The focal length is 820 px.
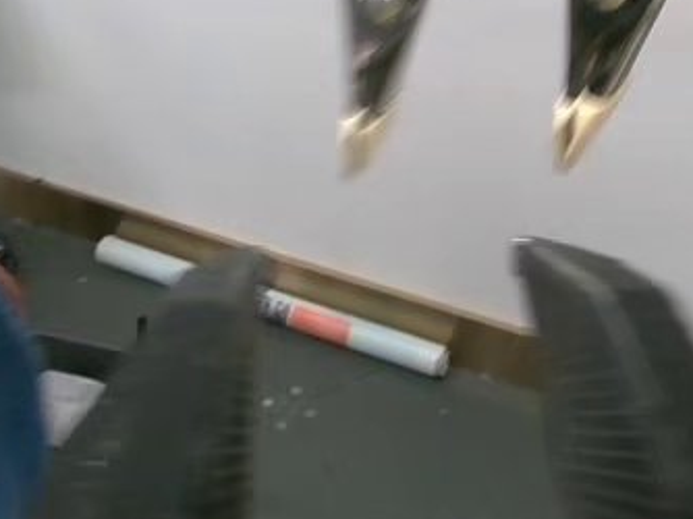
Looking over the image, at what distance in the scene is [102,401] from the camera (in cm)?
7.2

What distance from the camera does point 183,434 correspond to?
66 mm

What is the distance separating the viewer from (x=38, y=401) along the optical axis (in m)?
0.213

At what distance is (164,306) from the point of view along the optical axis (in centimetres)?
8.4

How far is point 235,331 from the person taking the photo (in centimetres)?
7.9

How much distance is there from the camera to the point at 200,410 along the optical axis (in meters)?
0.069

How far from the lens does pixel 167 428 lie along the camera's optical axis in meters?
0.067

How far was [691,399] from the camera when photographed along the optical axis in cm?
7.1

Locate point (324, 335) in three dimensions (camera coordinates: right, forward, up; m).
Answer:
(-0.031, 1.157, -0.104)

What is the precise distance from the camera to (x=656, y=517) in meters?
0.067
